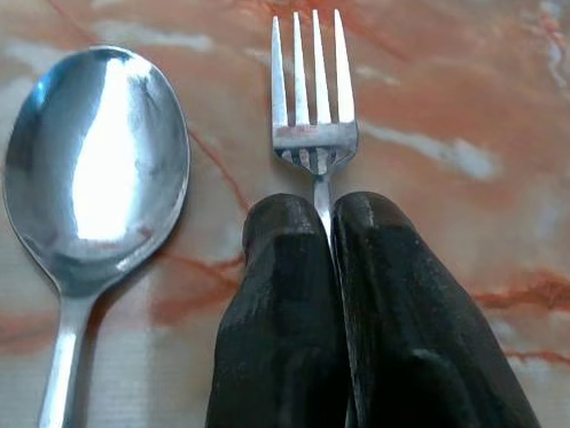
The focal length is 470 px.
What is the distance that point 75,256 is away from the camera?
0.101 meters

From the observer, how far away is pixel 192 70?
5.45 inches

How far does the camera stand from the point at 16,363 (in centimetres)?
8.6

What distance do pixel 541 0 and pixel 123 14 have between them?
20.5 centimetres

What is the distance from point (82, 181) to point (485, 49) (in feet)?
0.551

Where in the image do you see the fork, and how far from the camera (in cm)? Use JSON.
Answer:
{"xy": [315, 140], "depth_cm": 14.0}

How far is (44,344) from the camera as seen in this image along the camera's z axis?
0.293 ft

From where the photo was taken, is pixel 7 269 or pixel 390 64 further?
pixel 390 64

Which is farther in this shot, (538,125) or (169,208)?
(538,125)

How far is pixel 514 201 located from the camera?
148 millimetres

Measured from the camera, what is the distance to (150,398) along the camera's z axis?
0.089 metres

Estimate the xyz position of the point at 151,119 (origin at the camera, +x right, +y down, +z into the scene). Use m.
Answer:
(-0.037, -0.026, 0.128)

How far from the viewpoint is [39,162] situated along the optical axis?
11.6 centimetres

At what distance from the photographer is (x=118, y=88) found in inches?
5.12

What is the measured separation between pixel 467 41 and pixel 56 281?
0.181 meters

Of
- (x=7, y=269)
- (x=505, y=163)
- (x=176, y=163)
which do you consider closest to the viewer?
(x=7, y=269)

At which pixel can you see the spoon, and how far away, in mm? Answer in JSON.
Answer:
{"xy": [94, 163], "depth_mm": 117}

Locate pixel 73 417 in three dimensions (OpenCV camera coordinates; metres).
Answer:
(-0.038, 0.037, 0.082)

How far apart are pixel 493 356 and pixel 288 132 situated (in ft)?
0.299
